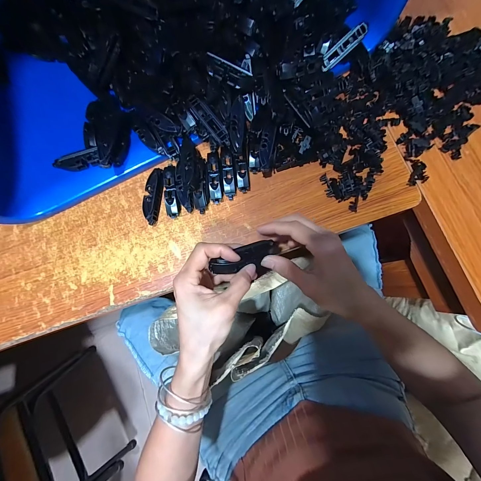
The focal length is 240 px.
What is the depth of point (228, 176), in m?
0.331
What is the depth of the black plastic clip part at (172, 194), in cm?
33.6
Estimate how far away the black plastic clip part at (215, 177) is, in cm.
33.7
